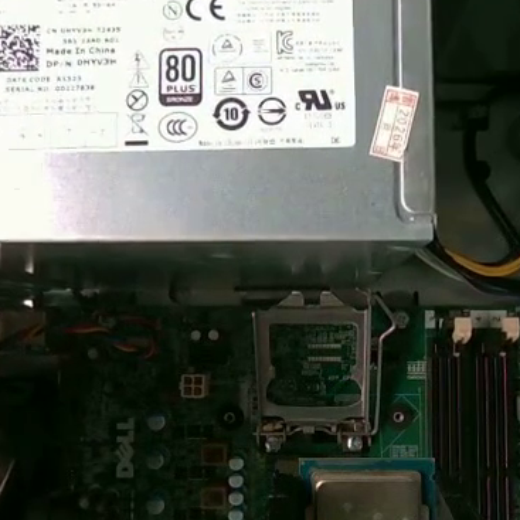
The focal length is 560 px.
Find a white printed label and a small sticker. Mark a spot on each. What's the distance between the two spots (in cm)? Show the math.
White printed label: at (125, 50), depth ≈ 11.4 cm
Small sticker: at (400, 102), depth ≈ 11.4 cm
Offset in the image plane ≈ 5.7 cm
Depth offset = 11.4 − 11.4 = 0.0 cm
Distance = √(offset in the image plane² + depth offset²) = √(5.7² + 0.0²) = 5.7 cm
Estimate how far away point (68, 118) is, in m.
0.113
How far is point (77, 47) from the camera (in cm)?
11.4
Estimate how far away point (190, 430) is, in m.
0.246
